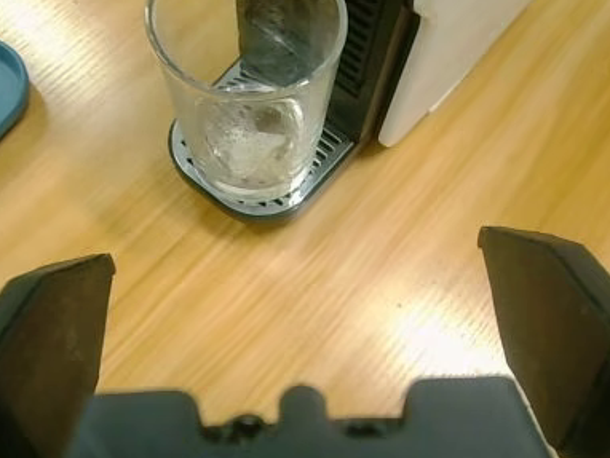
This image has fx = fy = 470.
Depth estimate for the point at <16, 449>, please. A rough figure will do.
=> ~7 cm.
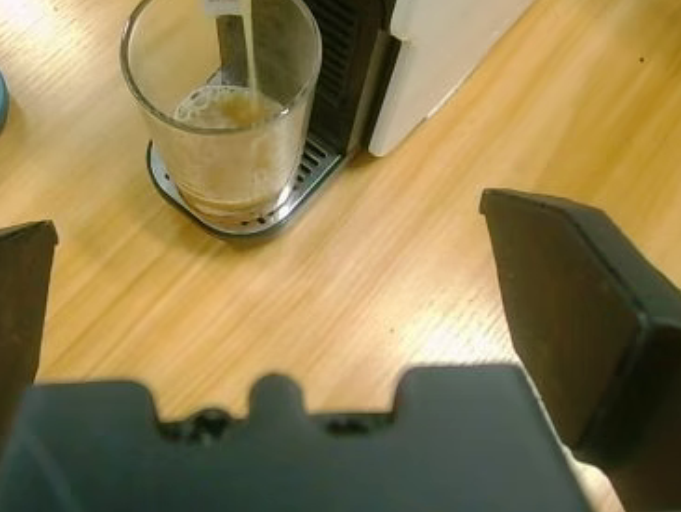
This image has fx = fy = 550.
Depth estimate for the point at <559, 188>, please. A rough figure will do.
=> ~32 cm.
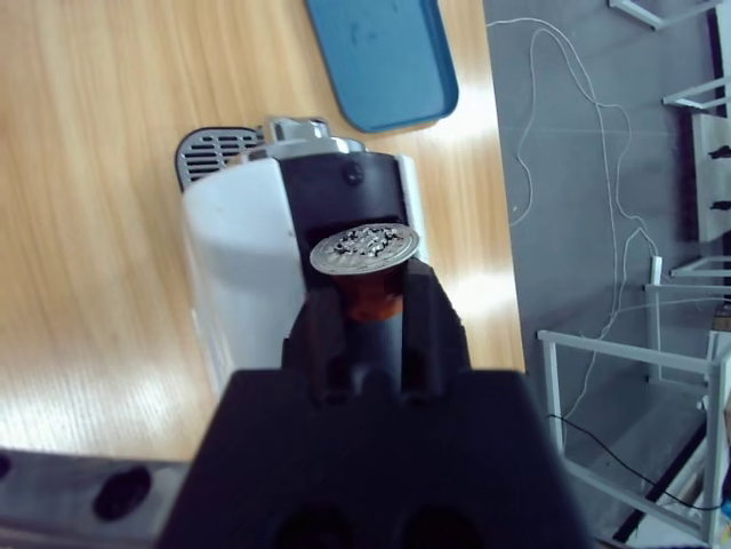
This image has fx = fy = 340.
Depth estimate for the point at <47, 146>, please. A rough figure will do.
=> ~24 cm.
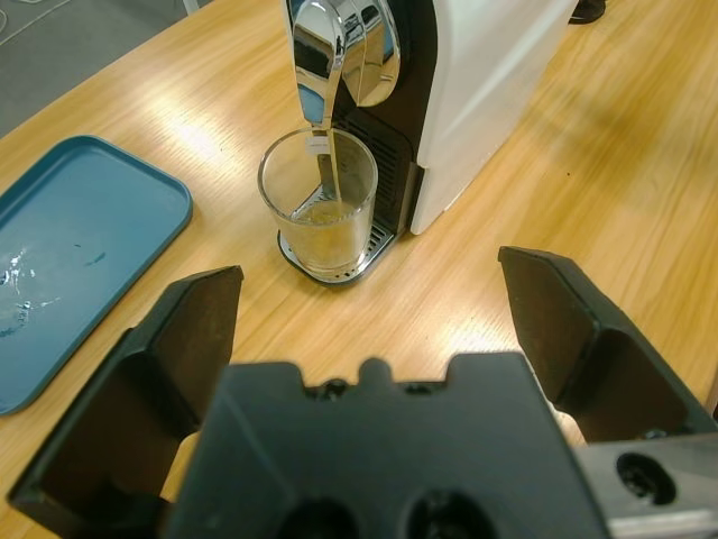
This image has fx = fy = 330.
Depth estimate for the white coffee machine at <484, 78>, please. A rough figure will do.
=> ~19 cm.
